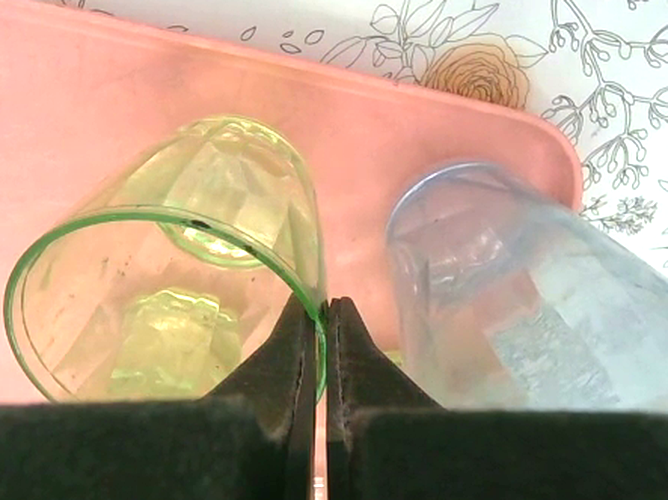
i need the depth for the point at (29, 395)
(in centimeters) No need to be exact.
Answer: roughly 25 centimeters
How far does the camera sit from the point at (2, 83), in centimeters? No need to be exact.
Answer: roughly 19 centimeters
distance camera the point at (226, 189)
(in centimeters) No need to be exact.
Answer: roughly 14 centimeters
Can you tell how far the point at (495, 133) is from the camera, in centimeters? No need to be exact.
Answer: roughly 21 centimeters
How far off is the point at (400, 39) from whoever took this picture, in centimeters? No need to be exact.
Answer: roughly 19 centimeters
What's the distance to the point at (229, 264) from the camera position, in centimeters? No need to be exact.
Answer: roughly 20 centimeters
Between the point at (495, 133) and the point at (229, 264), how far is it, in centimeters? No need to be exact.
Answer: roughly 10 centimeters
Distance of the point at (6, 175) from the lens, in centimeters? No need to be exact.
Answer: roughly 20 centimeters
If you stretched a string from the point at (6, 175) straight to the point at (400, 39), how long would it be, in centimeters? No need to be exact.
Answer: roughly 14 centimeters
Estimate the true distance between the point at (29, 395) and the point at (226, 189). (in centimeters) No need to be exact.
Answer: roughly 17 centimeters
